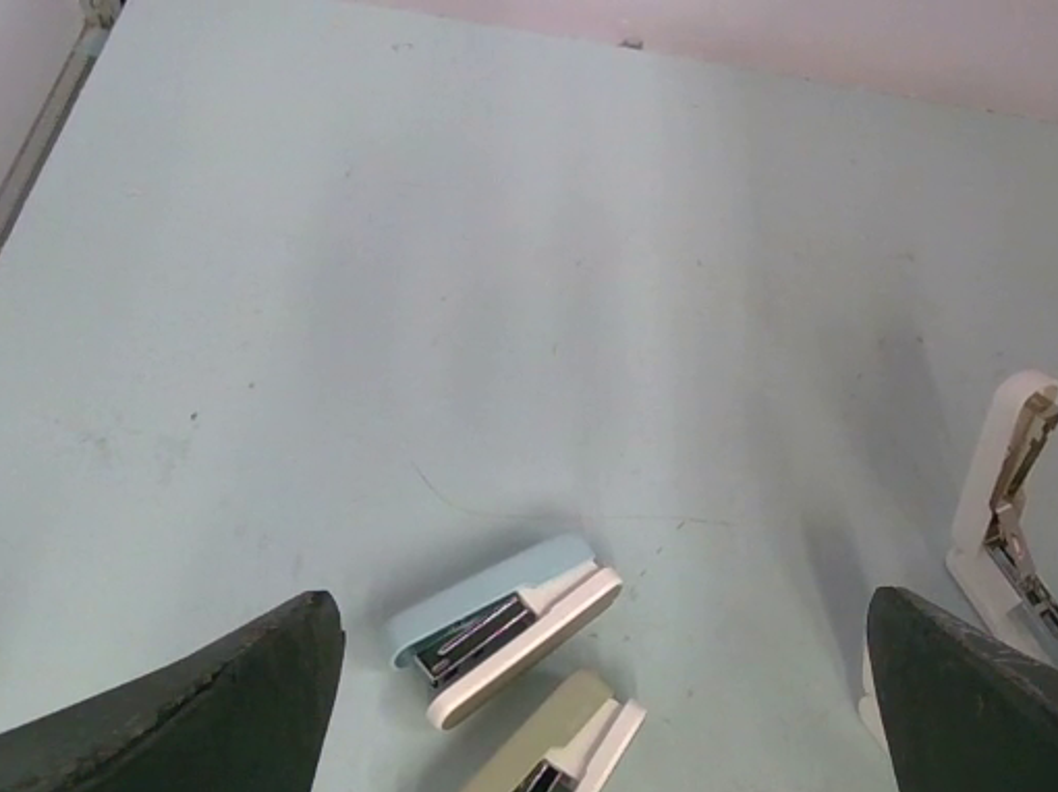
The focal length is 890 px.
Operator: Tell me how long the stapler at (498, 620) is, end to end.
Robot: 92 millimetres
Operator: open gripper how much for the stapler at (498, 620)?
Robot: 48 millimetres
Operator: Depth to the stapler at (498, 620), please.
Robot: 389 millimetres
